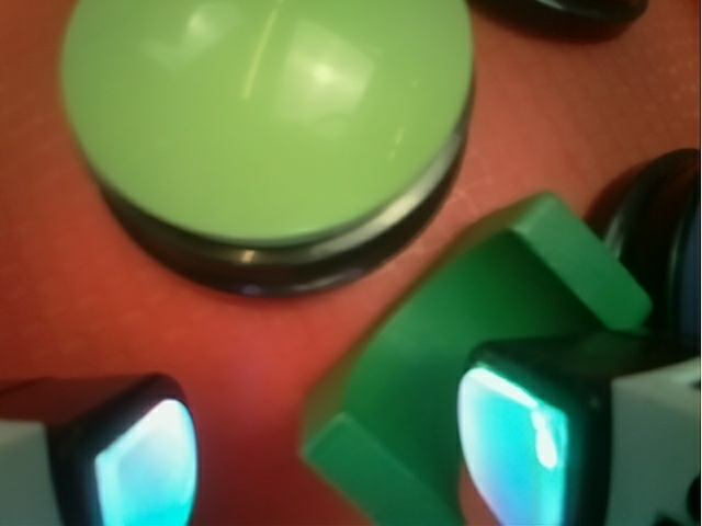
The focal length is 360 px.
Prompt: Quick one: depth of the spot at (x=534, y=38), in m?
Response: approx. 0.098 metres

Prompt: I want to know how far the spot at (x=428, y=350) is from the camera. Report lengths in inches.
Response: approx. 2.9 inches

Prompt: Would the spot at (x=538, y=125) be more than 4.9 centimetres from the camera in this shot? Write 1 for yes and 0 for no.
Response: 1

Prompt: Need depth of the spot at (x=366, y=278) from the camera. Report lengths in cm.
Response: approx. 8.8 centimetres

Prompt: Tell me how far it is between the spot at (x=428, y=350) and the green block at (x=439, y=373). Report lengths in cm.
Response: approx. 0.5 centimetres

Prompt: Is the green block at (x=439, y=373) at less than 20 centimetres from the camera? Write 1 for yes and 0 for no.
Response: 1

